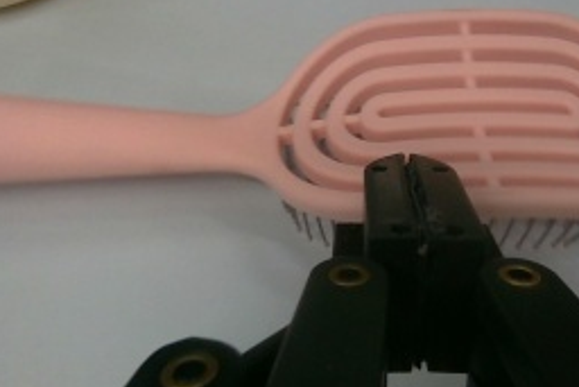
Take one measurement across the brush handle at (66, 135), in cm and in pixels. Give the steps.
Physical span ≈ 2.2 cm
Edges: (66, 102), (66, 177)
Span in pixels = 177 − 102 = 75 px
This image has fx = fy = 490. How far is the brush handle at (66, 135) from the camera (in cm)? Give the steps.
Depth = focal length × physical span / span in pixels = 490 × 2.2 / 75 = 14.4 cm
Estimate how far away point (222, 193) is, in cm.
16.0
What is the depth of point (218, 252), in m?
0.149
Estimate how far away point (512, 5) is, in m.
0.200
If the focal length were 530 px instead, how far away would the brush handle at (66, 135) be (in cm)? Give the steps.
Depth = focal length × physical span / span in pixels = 530 × 2.2 / 75 = 15.5 cm
